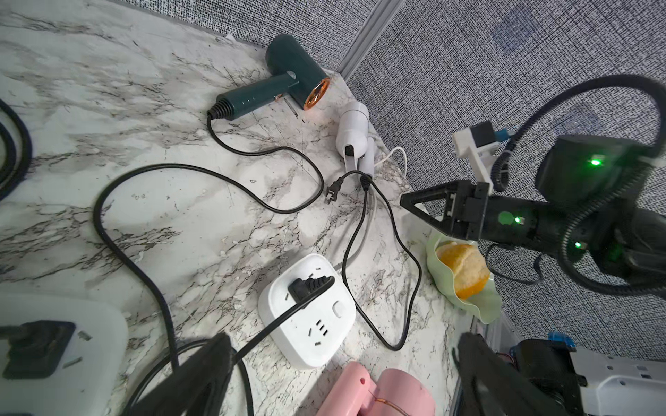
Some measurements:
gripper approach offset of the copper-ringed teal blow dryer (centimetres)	41.1
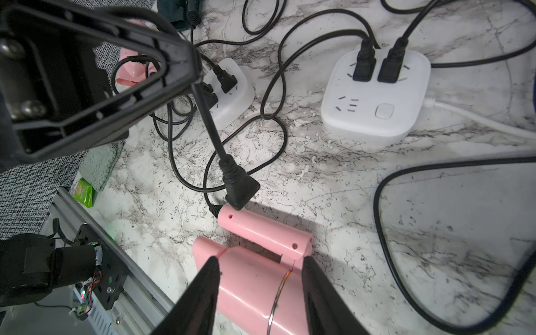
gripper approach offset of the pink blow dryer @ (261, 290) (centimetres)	4.8
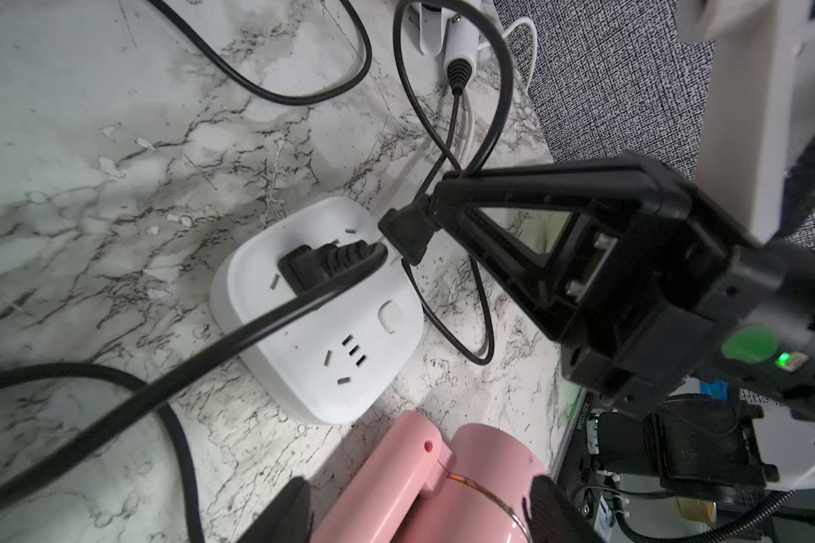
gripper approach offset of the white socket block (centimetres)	6.9
